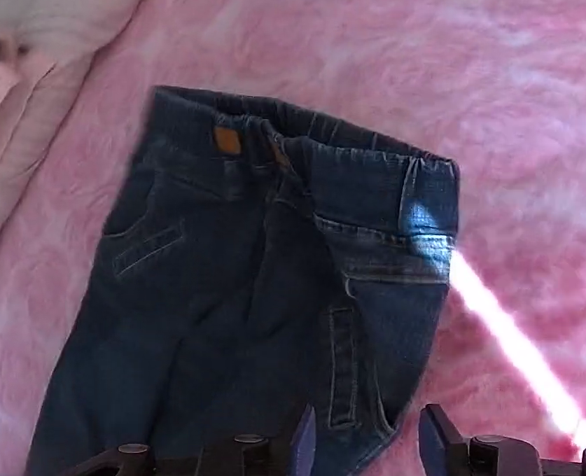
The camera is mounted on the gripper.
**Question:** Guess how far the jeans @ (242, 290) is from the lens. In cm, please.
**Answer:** approx. 44.0 cm

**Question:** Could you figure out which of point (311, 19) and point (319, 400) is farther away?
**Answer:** point (311, 19)

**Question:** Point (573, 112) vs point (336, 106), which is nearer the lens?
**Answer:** point (573, 112)

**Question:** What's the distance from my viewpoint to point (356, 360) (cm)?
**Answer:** approx. 35.8 cm

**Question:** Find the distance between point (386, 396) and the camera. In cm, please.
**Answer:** approx. 33.4 cm

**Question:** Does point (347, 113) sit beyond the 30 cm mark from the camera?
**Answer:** yep

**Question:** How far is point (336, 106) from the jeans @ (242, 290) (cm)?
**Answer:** approx. 19.2 cm

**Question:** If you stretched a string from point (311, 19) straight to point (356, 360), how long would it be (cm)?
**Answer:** approx. 38.1 cm

